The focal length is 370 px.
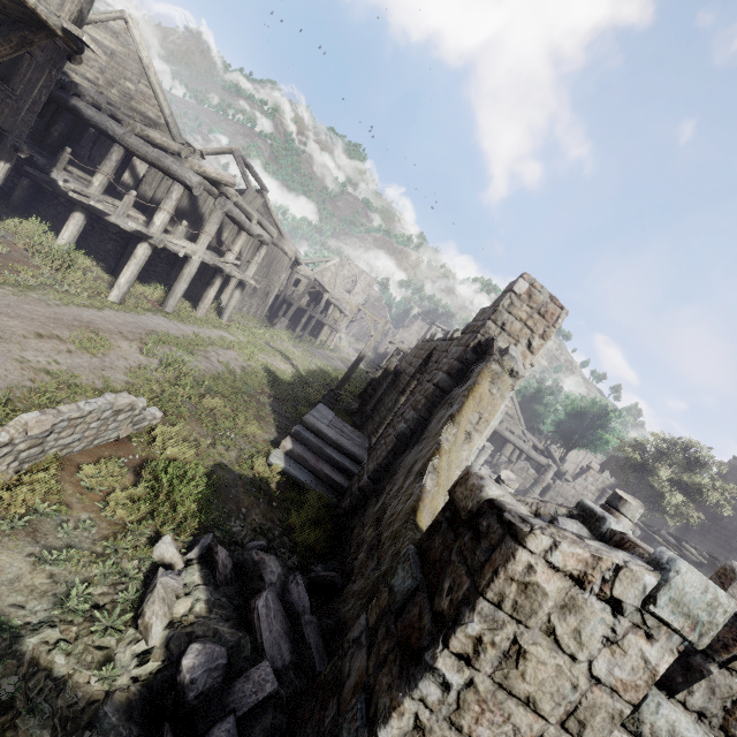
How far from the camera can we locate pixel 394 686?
2656 millimetres

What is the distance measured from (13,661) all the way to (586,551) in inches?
199

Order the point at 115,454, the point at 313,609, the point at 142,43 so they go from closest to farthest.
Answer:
the point at 313,609
the point at 115,454
the point at 142,43

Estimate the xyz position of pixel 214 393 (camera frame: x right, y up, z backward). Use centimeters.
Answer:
(-440, -71, -1055)

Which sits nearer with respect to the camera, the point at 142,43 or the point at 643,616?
the point at 643,616

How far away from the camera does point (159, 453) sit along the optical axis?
684cm

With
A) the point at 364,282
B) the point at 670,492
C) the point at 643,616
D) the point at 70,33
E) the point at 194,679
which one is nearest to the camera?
the point at 643,616

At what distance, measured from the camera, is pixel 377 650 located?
3174mm

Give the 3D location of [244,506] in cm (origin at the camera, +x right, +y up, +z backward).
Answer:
(-243, -270, -722)

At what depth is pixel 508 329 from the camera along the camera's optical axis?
7805 mm

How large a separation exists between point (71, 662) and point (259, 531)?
132 inches

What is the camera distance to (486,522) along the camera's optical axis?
2.88m

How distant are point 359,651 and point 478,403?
4.37m

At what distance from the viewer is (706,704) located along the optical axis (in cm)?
290

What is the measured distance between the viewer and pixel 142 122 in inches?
536

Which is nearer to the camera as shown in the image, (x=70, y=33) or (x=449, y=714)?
(x=449, y=714)

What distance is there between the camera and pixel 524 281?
7695mm

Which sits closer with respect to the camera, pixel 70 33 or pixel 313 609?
pixel 313 609

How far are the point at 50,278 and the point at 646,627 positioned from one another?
46.8ft

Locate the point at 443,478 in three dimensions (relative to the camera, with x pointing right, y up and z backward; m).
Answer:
(1.23, -1.80, -6.02)

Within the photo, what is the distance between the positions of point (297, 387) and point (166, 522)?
450 inches

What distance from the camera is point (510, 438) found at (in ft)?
81.7

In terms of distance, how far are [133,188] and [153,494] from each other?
82.9ft
